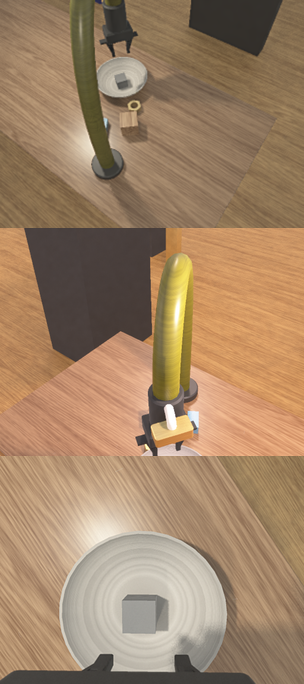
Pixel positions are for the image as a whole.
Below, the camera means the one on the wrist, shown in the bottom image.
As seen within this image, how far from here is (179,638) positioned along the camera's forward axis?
0.269 m

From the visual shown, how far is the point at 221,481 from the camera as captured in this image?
26.1 cm

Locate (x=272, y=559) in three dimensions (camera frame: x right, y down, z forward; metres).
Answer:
(0.142, -0.012, 0.264)

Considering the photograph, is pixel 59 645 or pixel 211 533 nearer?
pixel 211 533

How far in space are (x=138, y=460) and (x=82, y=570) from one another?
5.68 inches

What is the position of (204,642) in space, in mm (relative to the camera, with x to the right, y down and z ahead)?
(58, 81, 250)

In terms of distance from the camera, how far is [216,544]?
0.876 ft

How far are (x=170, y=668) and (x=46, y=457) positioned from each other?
29.1 cm

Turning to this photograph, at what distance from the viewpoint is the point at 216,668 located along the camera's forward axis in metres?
0.278

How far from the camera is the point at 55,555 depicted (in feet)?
0.918

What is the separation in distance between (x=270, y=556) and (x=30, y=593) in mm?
298

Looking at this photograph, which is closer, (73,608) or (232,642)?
(73,608)

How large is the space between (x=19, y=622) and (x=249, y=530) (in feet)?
1.012

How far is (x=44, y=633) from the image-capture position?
0.288m

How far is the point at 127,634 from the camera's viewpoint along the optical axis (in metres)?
0.277

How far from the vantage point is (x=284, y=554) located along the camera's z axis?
43.11 inches
